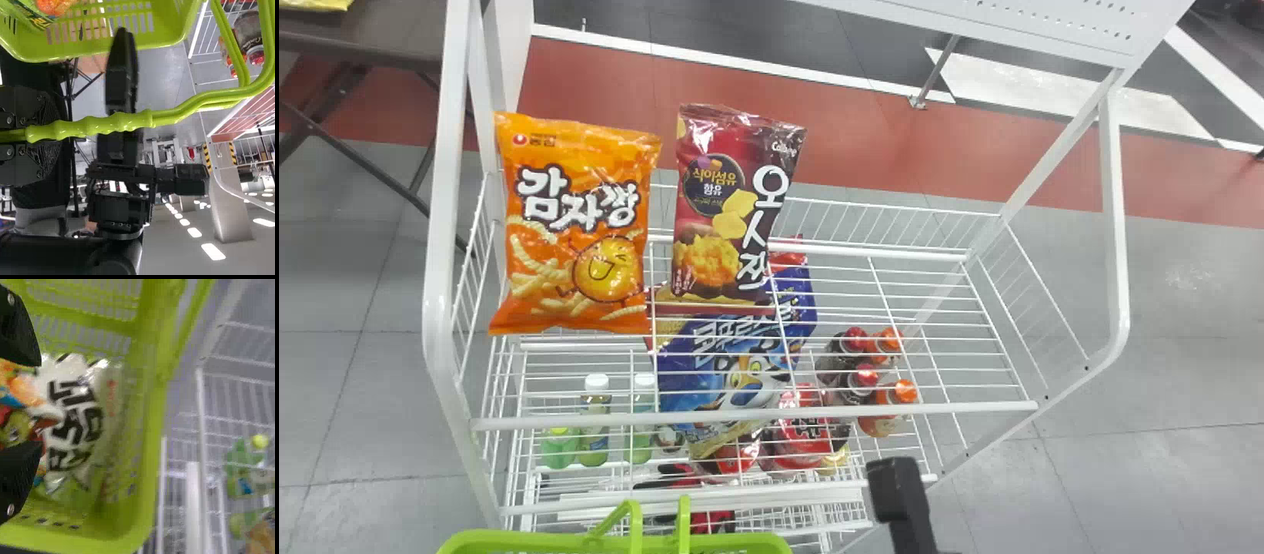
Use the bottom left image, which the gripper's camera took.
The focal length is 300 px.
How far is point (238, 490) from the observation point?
665 millimetres

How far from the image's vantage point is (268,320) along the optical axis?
5.446 ft

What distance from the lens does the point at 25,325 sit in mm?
132

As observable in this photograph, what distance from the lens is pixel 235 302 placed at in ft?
1.321

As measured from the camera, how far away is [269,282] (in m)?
1.810

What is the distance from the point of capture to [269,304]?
1718mm

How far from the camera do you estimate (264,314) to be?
1.674 meters

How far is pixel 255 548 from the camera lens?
35.8cm
